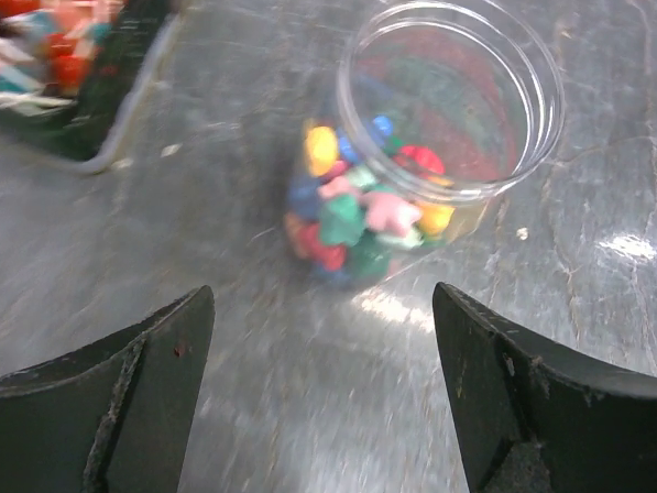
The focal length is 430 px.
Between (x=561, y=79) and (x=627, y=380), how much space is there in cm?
27.2

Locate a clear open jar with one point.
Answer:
(444, 142)

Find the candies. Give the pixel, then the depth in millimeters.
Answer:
(368,214), 174 millimeters

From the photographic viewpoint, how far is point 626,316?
252 mm

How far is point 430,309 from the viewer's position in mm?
231

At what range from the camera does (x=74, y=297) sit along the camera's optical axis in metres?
0.200

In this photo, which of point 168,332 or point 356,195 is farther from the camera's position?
point 356,195

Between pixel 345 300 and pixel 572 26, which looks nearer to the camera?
pixel 345 300

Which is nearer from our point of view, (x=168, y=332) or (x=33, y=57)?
(x=168, y=332)

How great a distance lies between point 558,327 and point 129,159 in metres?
0.250

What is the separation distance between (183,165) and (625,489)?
21.7 cm

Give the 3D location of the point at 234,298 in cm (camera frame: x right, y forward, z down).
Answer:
(-4.6, 21.3, 2.6)

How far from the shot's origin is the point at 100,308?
201 millimetres

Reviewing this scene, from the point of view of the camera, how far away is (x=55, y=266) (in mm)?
202

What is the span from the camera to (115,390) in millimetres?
80

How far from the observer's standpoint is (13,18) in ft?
0.697

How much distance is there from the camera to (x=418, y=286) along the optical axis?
0.232 metres

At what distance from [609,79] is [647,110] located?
0.112 ft

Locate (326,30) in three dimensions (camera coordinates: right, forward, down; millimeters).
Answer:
(-1, 262, -133)
